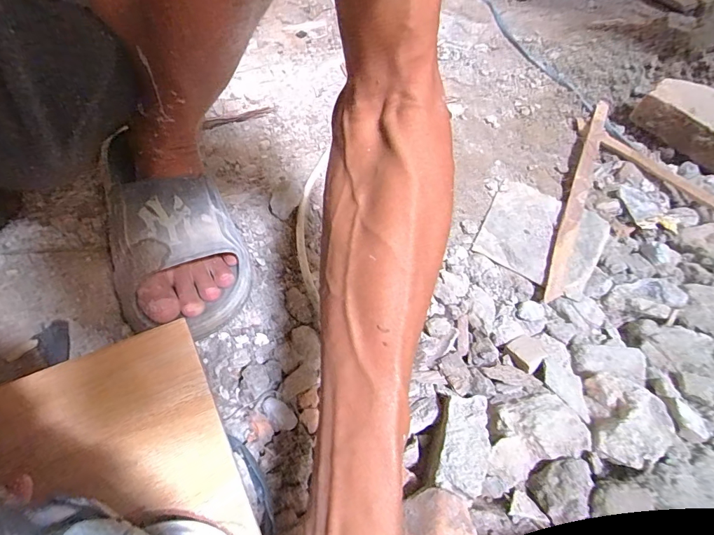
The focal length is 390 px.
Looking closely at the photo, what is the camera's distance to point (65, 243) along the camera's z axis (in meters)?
0.432

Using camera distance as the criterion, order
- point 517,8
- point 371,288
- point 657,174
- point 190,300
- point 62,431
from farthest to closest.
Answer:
point 517,8 → point 657,174 → point 190,300 → point 62,431 → point 371,288

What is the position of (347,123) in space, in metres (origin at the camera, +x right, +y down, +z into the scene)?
(-0.006, -0.089, 0.242)

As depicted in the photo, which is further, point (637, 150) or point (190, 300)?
point (637, 150)

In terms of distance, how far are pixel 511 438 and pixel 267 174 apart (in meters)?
0.429

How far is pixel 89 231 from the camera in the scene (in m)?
0.447

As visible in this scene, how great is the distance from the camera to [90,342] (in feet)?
1.188

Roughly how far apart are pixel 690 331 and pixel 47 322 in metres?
0.677

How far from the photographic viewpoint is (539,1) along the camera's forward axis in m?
1.012

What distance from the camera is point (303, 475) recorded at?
311 mm

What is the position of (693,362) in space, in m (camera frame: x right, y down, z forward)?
(0.358, 0.101, 0.416)

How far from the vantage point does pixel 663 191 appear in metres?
0.585

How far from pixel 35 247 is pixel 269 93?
423mm

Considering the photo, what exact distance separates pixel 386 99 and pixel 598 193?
1.613 ft

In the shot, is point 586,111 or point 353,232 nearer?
point 353,232

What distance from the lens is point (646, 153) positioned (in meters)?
0.653

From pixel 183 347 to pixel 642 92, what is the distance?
32.42 inches

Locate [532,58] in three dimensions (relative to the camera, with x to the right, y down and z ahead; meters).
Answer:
(0.354, -0.423, 0.789)

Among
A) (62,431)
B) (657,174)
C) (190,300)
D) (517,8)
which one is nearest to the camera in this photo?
(62,431)

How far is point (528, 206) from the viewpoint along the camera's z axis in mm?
542

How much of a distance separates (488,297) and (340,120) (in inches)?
11.35

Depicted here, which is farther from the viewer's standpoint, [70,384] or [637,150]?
[637,150]

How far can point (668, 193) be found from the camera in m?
0.582
